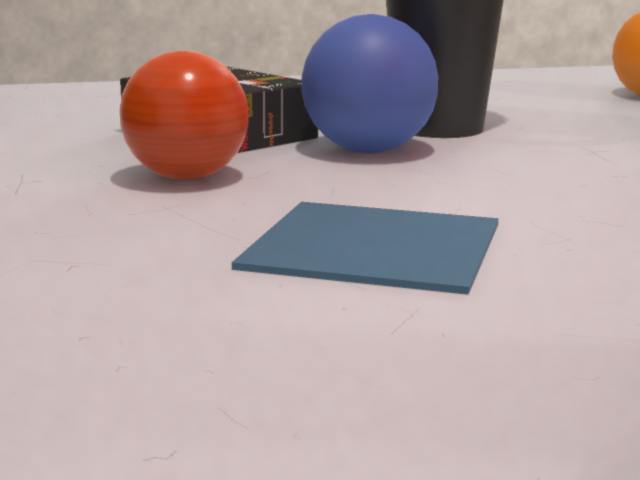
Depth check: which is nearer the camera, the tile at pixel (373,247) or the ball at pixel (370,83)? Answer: the tile
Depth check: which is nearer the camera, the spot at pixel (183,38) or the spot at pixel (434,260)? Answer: the spot at pixel (434,260)
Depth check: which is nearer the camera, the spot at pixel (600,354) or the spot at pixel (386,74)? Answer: the spot at pixel (600,354)
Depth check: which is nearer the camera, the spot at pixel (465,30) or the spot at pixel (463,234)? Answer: the spot at pixel (463,234)
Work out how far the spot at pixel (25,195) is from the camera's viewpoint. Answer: 0.432m
